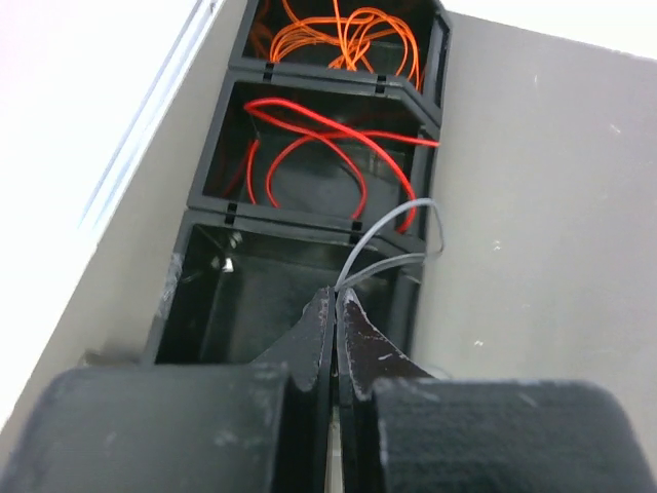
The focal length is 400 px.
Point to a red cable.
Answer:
[309,135]

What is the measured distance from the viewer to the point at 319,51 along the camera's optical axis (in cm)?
41.1

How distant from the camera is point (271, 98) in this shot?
0.328 metres

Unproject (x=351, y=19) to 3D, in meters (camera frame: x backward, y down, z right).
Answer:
(-0.341, -0.195, 0.015)

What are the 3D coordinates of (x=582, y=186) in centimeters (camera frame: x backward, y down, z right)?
(-36.2, -5.5, 22.7)

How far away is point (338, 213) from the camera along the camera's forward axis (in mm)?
363

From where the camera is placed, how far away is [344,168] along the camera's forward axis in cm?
37.6

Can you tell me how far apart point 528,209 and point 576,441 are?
1.202 feet

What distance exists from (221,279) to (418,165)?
0.637ft

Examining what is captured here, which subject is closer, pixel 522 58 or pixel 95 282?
pixel 95 282

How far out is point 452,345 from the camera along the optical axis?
327 millimetres

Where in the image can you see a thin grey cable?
[391,215]

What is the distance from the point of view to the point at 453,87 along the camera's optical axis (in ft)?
1.308

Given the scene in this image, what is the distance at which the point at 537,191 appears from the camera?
36.3 cm

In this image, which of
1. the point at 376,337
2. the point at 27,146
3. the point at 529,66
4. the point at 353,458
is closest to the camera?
the point at 353,458

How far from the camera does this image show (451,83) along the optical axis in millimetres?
400

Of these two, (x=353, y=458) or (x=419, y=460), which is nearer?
(x=419, y=460)

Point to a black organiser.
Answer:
[298, 211]

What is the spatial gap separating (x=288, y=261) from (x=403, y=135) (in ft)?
0.482

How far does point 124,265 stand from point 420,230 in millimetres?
262
